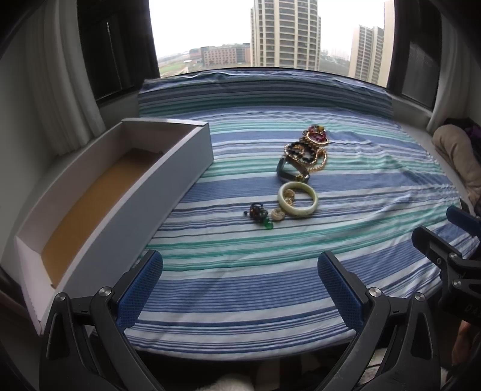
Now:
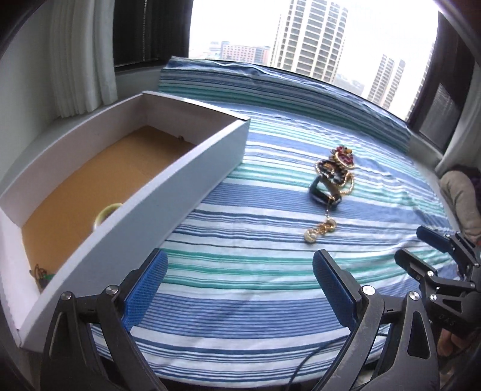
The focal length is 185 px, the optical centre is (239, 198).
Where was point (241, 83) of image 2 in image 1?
[210, 90]
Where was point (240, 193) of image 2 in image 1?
[211, 188]
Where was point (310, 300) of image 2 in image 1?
[280, 274]
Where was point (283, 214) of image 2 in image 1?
[250, 199]
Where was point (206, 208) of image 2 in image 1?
[182, 206]
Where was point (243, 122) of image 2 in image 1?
[200, 128]
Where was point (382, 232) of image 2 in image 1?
[362, 200]
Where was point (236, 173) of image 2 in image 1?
[208, 173]
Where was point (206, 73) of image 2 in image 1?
[177, 88]
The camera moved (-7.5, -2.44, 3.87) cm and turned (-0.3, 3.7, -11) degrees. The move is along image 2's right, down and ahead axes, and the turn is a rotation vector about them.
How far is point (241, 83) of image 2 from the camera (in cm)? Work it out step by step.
In image 1: (210, 90)
Lens distortion: too large to triangulate
Estimated depth ~ 56.7 cm
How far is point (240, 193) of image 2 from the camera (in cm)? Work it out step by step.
In image 1: (211, 188)
Lens distortion: small
Corrected for the turn = (211, 188) rotated by (0.3, -3.7, 11) degrees = (201, 181)
Parallax in x = 201 - 240 = -39 px
Pixels from centre = 201 - 239 = -38 px
Depth = (focal length * move right - pixels from centre * move ahead) / parallax = (185 * (-7.5) - (-38) * 3.87) / (-39) = (-1387.5 - (-147.06)) / (-39) = -1240.44 / (-39) = 31.8 cm
